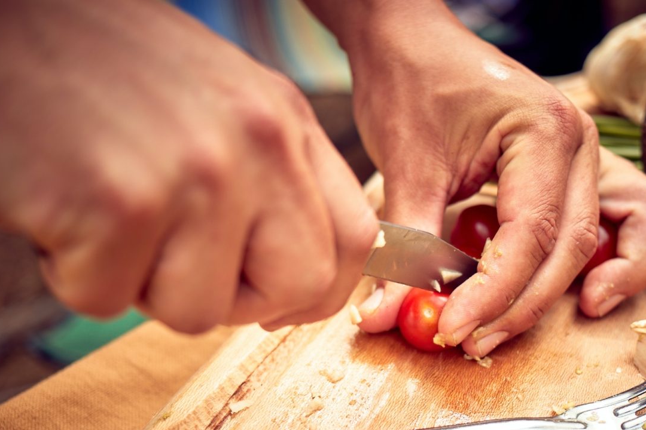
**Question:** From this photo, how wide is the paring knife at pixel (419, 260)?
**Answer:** The real-world width of the paring knife at pixel (419, 260) is close to 2.2cm.

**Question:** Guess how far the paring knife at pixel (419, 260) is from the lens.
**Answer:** From the lens, the paring knife at pixel (419, 260) is about 29.8cm away.

